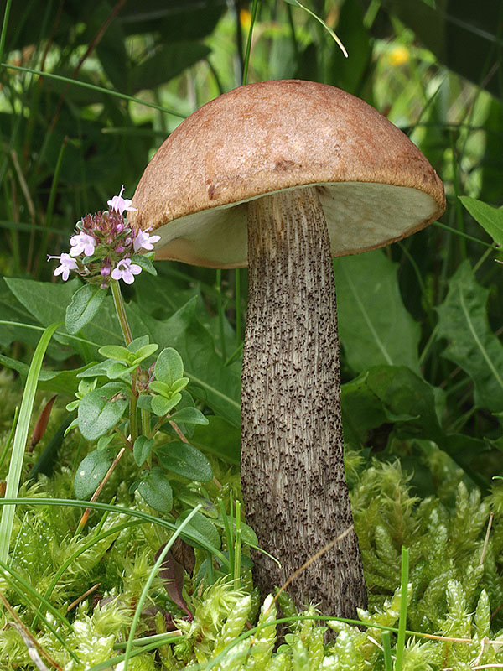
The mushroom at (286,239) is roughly 0.059 metres across.
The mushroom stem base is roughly 0.020 metres across.
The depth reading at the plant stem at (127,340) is 0.176 metres.
